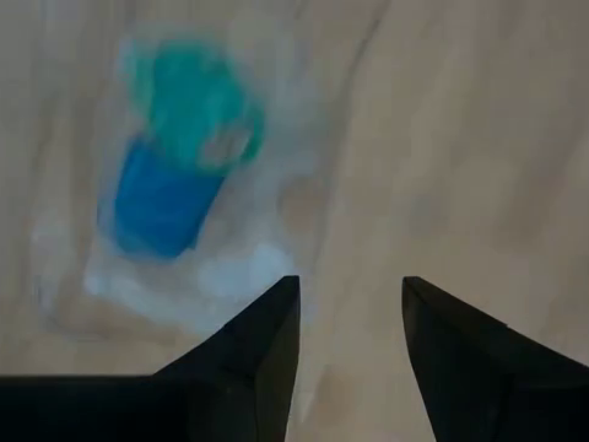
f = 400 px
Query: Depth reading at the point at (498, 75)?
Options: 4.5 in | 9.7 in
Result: 9.7 in
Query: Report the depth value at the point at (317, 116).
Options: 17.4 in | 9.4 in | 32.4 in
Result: 9.4 in
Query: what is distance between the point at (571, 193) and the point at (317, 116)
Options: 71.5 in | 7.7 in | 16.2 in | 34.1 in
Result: 7.7 in
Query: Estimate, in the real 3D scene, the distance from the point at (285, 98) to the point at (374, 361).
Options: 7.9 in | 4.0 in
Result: 7.9 in
